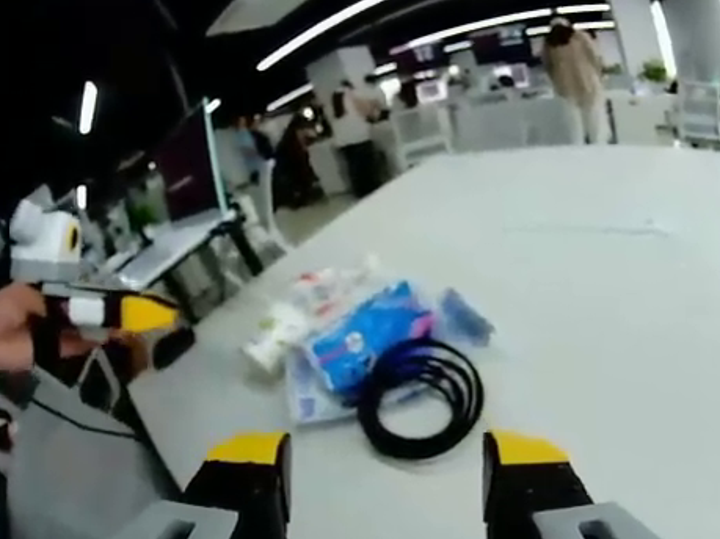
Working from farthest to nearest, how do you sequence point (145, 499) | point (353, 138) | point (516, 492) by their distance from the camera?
point (353, 138), point (145, 499), point (516, 492)

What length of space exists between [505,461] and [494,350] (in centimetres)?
23.8

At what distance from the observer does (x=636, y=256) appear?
321 mm

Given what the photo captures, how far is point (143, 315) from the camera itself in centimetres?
23.2

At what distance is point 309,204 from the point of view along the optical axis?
4286mm

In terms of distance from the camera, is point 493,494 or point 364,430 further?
point 364,430

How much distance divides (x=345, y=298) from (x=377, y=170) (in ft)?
11.10

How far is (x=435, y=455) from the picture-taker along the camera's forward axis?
21.7 cm

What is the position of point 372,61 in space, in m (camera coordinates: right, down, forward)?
(0.131, -2.689, 3.699)

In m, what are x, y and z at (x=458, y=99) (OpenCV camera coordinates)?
(1.030, -1.837, 3.126)

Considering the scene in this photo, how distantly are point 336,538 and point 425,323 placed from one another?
22.2 centimetres

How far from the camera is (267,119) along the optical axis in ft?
13.38

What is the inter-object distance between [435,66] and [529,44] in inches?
43.40

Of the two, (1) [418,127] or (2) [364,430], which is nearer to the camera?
(2) [364,430]

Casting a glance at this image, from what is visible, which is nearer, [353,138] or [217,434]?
[217,434]

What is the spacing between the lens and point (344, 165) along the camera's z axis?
3.97 metres

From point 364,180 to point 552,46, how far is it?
247.8 cm

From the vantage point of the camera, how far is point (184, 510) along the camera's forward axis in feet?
0.18

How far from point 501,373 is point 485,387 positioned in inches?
0.81

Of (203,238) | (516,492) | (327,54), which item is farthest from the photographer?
(327,54)

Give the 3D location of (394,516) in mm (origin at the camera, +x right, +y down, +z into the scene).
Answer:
(22, 174, 187)

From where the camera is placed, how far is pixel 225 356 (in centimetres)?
45.7

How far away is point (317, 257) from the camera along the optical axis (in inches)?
26.19
